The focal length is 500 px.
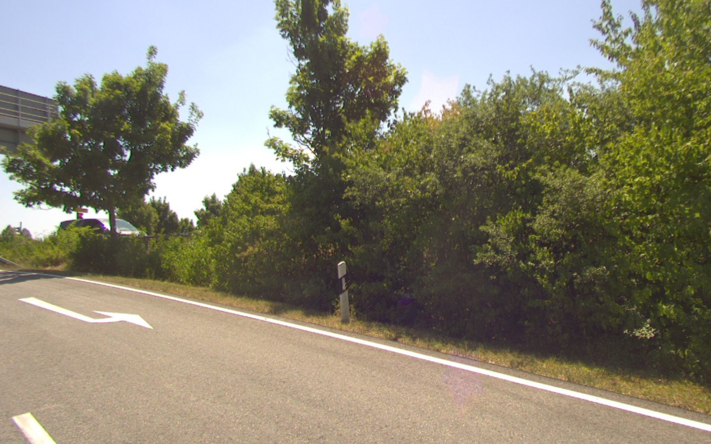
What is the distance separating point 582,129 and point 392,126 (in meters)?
3.81

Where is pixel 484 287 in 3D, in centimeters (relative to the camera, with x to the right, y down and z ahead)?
(183, 91, 698)

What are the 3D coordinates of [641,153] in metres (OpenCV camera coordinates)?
(3.52, -0.82, 5.91)

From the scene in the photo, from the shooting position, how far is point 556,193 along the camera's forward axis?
7.00 meters

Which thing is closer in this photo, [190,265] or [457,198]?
[457,198]

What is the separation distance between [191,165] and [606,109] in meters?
15.8

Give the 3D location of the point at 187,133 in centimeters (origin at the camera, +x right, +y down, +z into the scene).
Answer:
(-633, -329, 1951)

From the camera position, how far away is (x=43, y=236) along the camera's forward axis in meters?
22.7

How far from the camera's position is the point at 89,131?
18.0m

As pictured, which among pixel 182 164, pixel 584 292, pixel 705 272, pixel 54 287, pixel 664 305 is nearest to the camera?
pixel 705 272

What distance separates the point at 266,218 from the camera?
1141 centimetres

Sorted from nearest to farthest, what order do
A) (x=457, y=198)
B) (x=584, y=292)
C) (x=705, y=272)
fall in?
1. (x=705, y=272)
2. (x=584, y=292)
3. (x=457, y=198)

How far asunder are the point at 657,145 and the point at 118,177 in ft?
60.5

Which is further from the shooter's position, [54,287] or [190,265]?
[190,265]

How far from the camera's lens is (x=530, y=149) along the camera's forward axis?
7.92 m

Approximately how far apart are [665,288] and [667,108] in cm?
232

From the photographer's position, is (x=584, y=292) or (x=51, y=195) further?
(x=51, y=195)

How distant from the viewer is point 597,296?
6122mm

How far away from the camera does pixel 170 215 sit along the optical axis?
74291mm

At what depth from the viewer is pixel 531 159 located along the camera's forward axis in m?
8.31

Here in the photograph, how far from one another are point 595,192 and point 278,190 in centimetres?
833

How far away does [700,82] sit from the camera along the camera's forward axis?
6164 millimetres

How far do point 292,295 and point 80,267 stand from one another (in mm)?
11289
